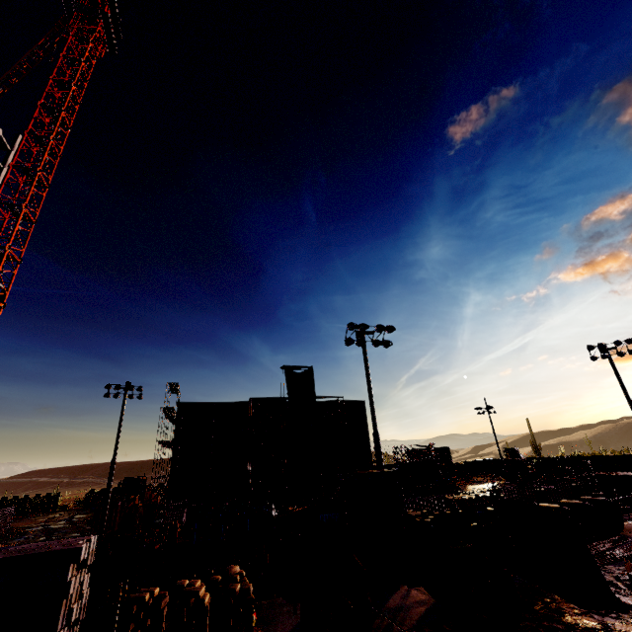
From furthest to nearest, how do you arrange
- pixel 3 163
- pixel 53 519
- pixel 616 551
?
pixel 3 163 → pixel 53 519 → pixel 616 551

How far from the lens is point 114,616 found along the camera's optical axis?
18.8m

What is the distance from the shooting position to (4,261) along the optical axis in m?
29.6

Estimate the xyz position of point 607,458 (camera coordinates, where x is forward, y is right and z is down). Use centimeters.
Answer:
(4644, 4288, 2097)

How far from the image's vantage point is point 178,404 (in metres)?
36.4

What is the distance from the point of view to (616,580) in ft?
37.6

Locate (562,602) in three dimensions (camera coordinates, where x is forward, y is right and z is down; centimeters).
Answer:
(1002, 781, 909)

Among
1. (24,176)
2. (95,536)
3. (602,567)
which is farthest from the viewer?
(24,176)

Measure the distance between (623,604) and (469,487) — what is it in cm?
3758

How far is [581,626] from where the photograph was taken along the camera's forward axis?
28.3 feet

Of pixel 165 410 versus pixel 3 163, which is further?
pixel 3 163

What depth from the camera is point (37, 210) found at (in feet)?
112

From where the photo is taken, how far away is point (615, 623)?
8.74 metres

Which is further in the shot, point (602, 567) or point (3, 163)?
point (3, 163)

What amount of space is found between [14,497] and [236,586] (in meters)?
60.7

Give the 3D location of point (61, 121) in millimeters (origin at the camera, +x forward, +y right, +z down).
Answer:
(39188, -31534, -24064)

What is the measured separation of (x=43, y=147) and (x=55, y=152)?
1092 mm

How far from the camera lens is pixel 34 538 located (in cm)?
2836

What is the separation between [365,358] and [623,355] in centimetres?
2149

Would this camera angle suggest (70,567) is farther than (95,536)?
No

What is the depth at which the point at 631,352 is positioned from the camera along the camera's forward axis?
2364 centimetres

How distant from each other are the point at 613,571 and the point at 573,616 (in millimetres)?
5238

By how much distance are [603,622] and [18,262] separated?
46.2 metres
